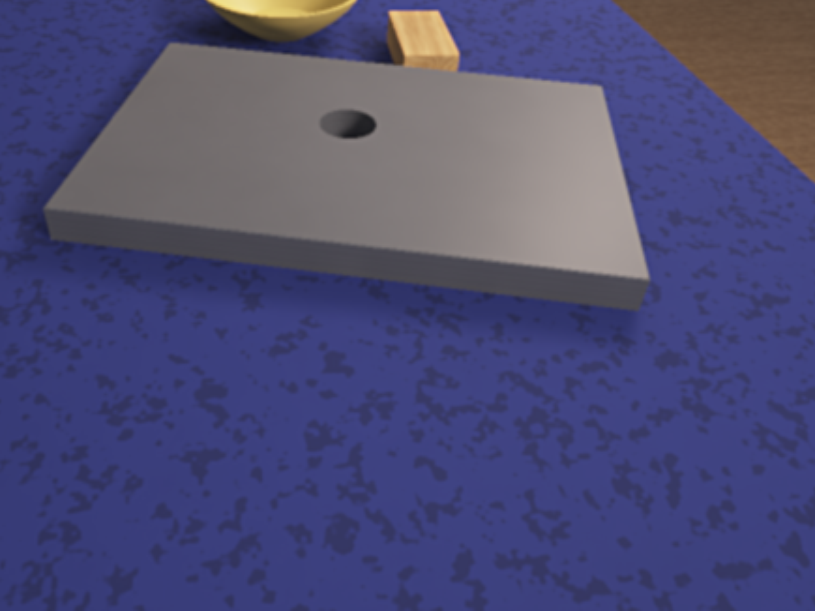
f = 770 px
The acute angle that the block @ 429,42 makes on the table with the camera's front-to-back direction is 14 deg.
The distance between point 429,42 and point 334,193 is 5.7in.
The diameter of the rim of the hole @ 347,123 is 1.0in.
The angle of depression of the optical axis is 43 deg.
